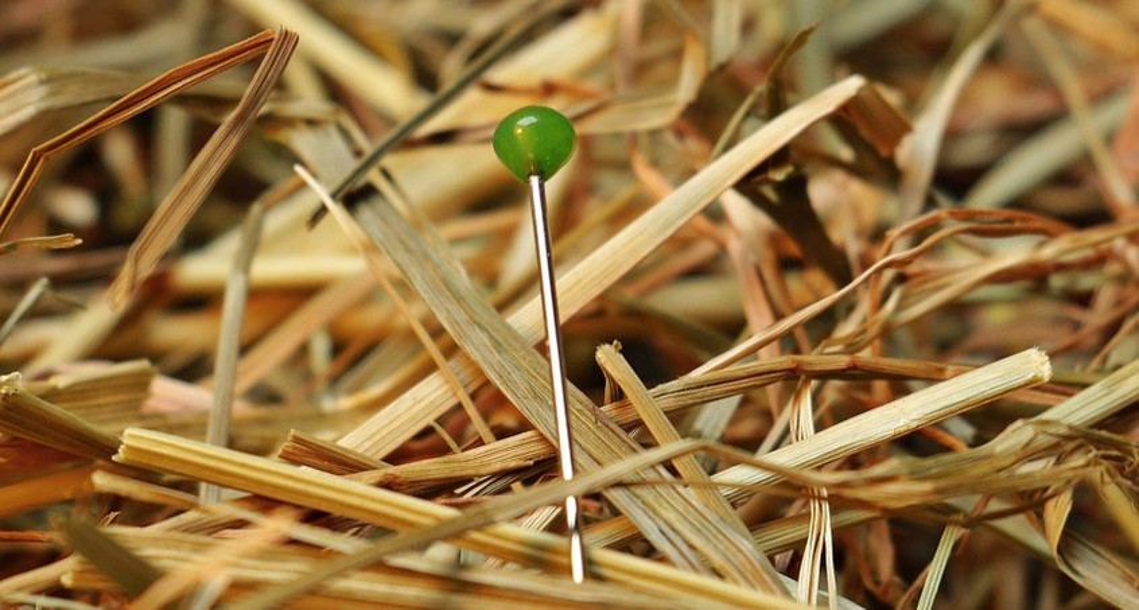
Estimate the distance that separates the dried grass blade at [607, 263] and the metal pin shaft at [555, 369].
12 mm
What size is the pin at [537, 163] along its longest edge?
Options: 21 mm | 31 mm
31 mm
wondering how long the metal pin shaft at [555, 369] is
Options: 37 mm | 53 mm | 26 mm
26 mm
